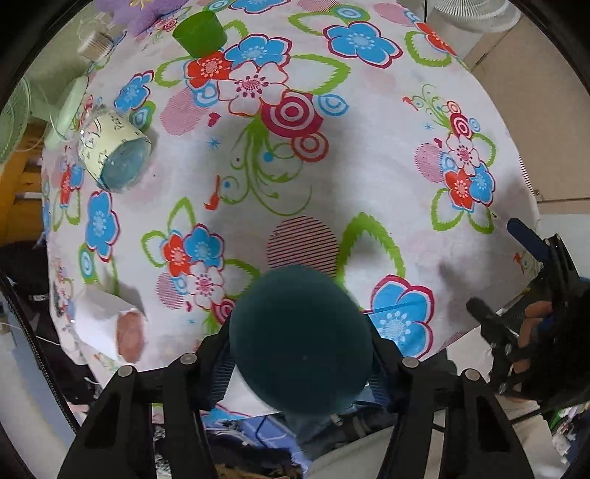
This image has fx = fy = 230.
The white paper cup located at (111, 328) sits 154 millimeters from the camera.
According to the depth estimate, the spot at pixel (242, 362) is 74 millimeters from the camera.
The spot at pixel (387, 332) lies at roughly 183 millimeters from the camera.
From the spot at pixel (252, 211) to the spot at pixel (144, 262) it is 132 millimeters.
